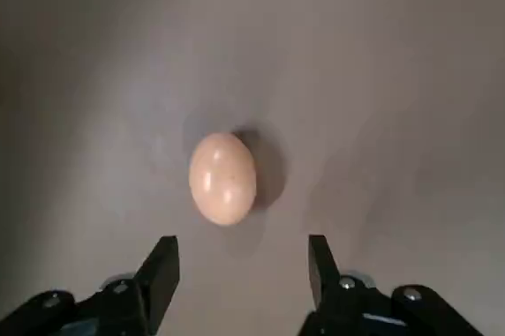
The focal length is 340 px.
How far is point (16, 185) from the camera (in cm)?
28.4
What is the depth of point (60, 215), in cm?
27.7
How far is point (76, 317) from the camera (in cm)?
9.9
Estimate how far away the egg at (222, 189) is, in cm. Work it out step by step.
Actual size: about 5.7 cm
Opposite edges: (222, 133), (222, 225)
Size in the image = 225 - 133 = 92 px
Distance from the camera = focal length * actual size / size in the image = 340 * 5.7 / 92 = 21.1 cm
